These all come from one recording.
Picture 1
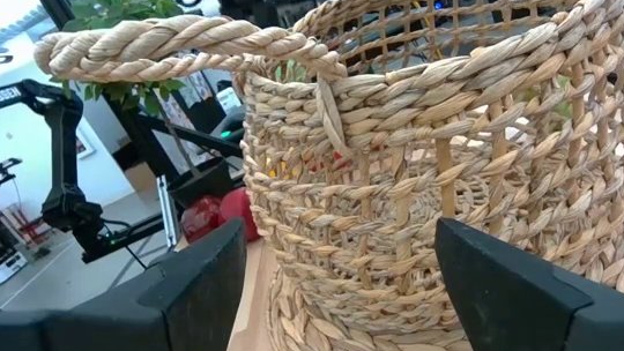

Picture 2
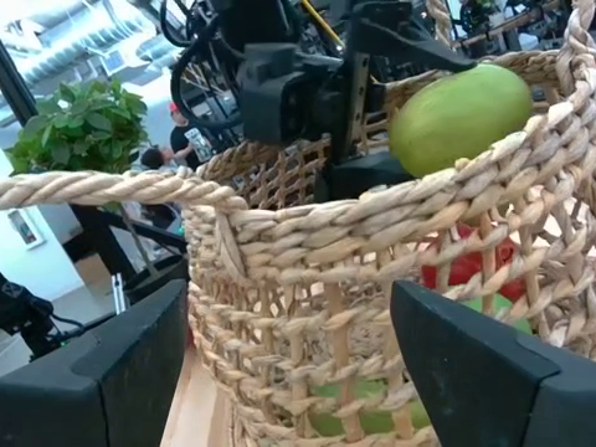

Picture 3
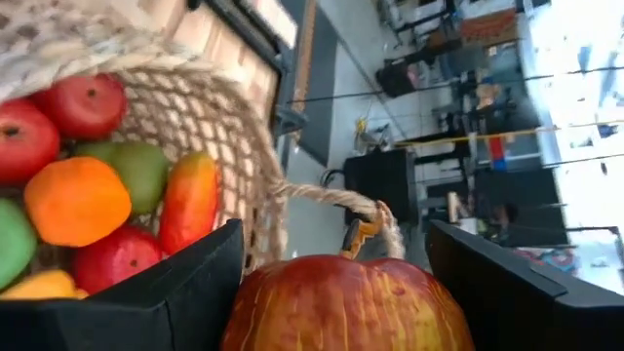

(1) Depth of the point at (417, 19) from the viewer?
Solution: 4044 mm.
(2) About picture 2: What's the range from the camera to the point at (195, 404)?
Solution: 453 mm.
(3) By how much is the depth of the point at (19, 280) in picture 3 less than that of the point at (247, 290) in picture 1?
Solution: 201 mm.
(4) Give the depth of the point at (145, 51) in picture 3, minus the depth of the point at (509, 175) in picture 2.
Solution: 48 mm.
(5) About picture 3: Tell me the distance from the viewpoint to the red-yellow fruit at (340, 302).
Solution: 70 mm.
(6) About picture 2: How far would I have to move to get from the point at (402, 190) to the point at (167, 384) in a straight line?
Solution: 94 mm.
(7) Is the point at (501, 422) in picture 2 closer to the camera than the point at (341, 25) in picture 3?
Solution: Yes.
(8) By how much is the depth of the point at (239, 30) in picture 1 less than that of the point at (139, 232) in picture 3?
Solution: 189 mm.
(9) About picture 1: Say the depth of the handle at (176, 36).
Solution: 128 mm.
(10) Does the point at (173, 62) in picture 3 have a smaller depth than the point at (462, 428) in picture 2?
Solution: No.
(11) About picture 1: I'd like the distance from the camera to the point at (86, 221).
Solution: 826 mm.
